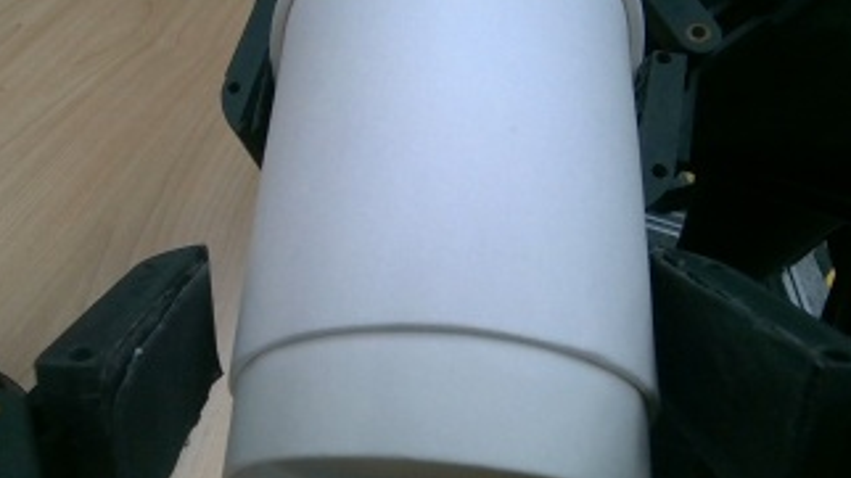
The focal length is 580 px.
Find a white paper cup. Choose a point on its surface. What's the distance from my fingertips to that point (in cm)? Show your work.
Where the fingertips would meet: at (411, 283), depth ≈ 11.4 cm
White paper cup: at (442, 371), depth ≈ 5.9 cm
Ahead = object depth - fingertip depth = 5.9 - 11.4 = -5.5 cm
Right of the fingertips ≈ -0.1 cm
Down from the fingertips ≈ 0.6 cm
Straight-line distance = sqrt(ahead^2 + right^2 + down^2) = sqrt((-5.5)^2 + (-0.1)^2 + 0.6^2) = 5.5 cm
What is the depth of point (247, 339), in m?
0.072
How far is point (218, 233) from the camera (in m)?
0.317
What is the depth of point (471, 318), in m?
0.061
